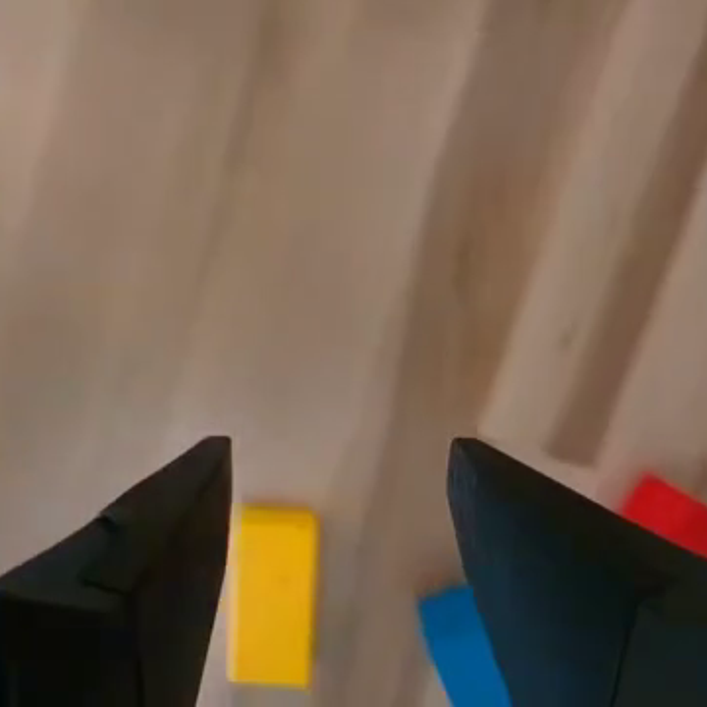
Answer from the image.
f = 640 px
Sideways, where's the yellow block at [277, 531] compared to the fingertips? That's 1.6 centimeters to the left.
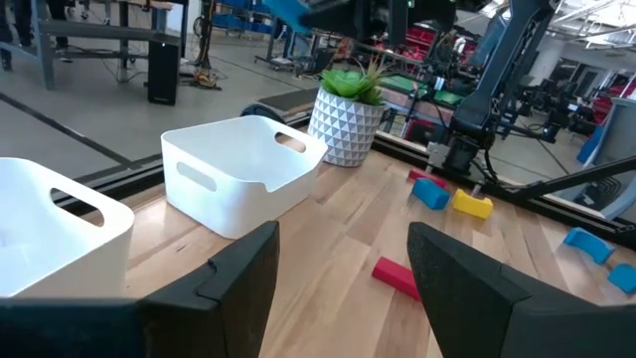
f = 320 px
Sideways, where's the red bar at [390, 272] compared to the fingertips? That's 6.7 centimeters to the right.
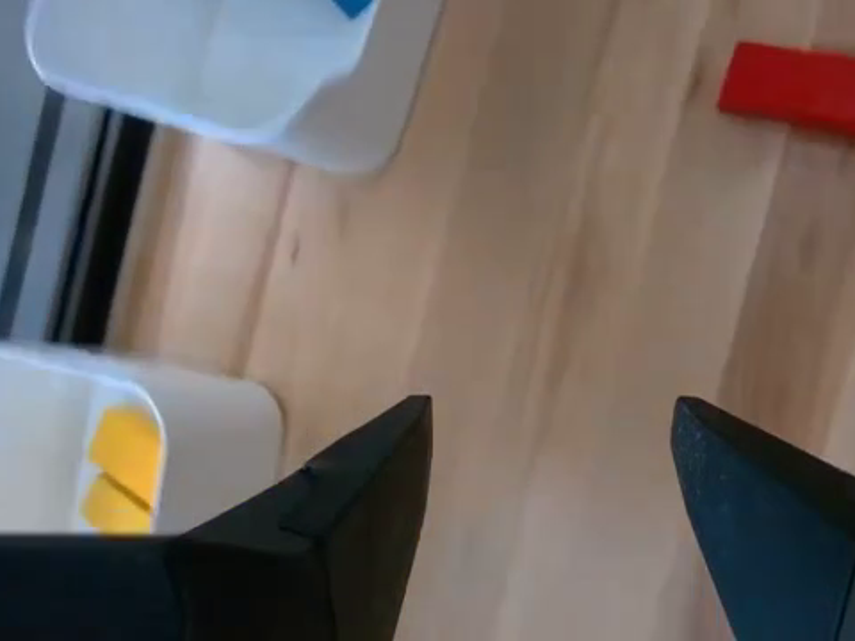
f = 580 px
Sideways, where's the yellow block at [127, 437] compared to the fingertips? That's 20.9 centimeters to the left.
